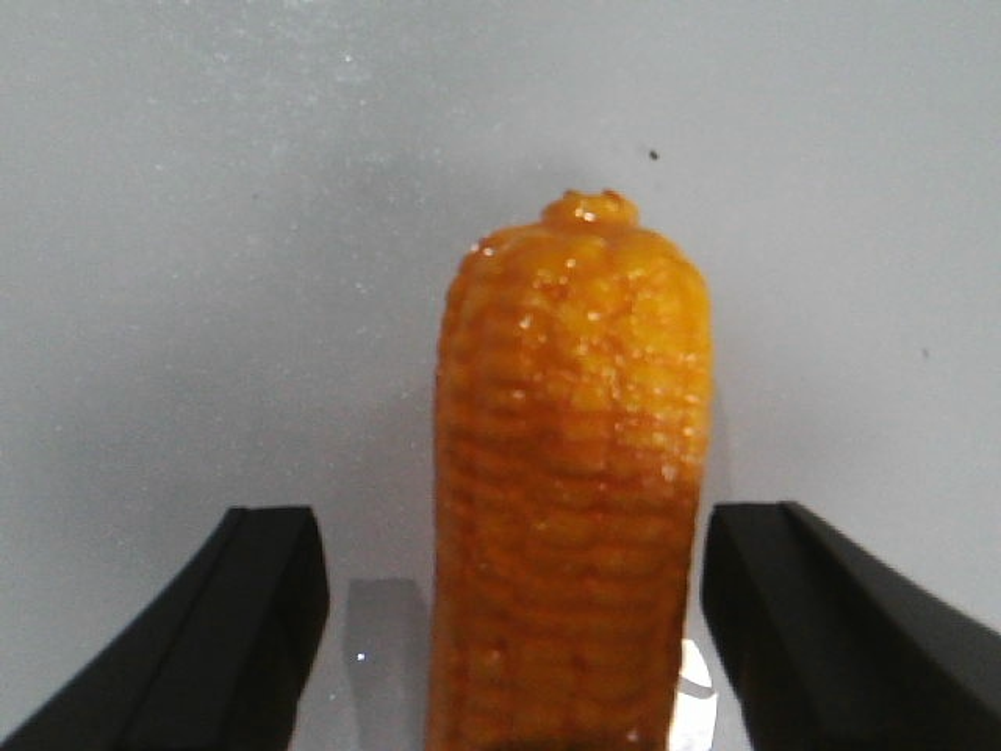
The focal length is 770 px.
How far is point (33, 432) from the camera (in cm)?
15.0
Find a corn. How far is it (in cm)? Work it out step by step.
Pixel: (574, 352)
Edges: (436, 468), (701, 476)
Size in the image = sqrt((701 - 436)**2 + (476 - 468)**2) = 265 px
Actual size ~ 3.9 cm
Depth = focal length * actual size / size in the image = 770 * 3.9 / 265 = 11.3 cm
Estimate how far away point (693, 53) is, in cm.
15.1
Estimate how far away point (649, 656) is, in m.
0.11
